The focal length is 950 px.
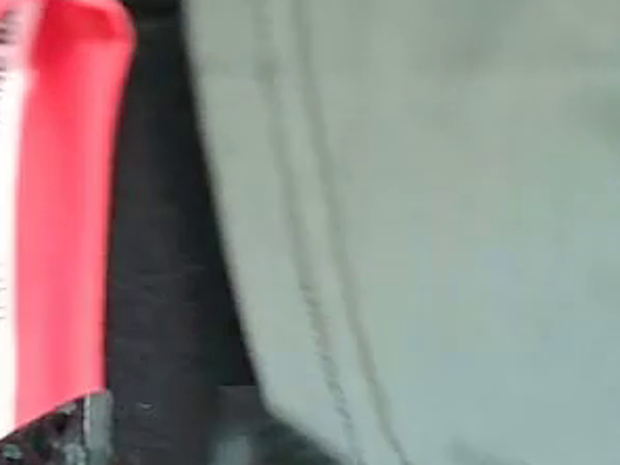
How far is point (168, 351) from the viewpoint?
175 mm

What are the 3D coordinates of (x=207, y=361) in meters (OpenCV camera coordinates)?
(-0.019, 0.024, 0.176)

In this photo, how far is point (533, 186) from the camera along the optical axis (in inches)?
7.09

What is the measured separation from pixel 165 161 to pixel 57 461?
0.075 metres

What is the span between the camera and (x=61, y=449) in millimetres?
111

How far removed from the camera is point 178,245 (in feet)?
0.568

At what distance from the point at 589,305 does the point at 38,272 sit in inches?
3.95

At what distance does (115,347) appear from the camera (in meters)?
0.173

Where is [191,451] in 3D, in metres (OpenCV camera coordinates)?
(-0.022, 0.041, 0.177)

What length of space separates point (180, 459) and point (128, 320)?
0.029 metres

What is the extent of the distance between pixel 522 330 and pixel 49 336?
87 mm

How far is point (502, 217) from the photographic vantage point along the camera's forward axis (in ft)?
0.589

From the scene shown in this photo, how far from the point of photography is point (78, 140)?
15.6 centimetres

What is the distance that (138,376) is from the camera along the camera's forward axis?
174 mm

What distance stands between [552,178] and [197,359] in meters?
0.073

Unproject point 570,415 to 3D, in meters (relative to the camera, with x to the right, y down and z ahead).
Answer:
(0.048, 0.034, 0.184)

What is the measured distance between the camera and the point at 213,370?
17.6 cm

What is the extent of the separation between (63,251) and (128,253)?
0.054 ft
